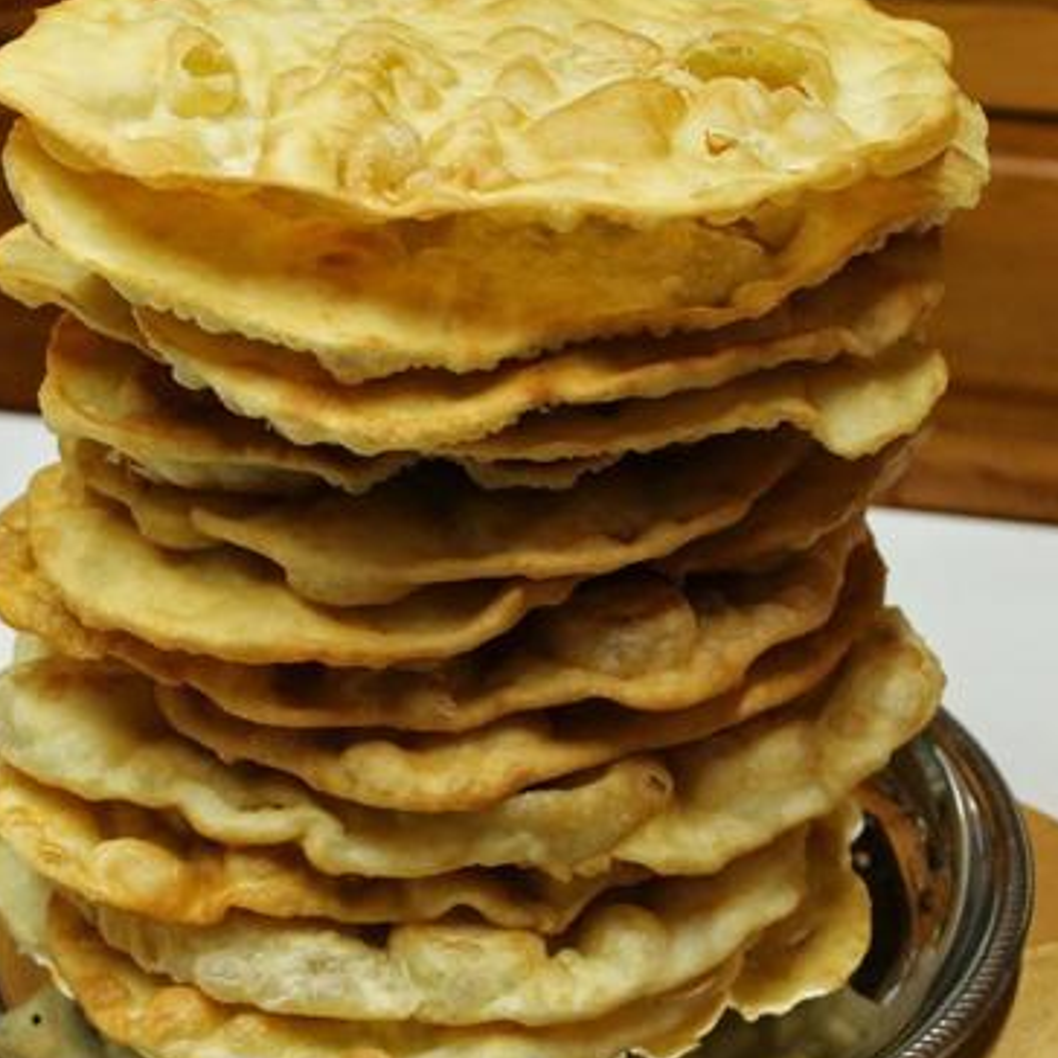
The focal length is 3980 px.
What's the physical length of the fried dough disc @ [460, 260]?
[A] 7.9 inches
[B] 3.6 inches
A
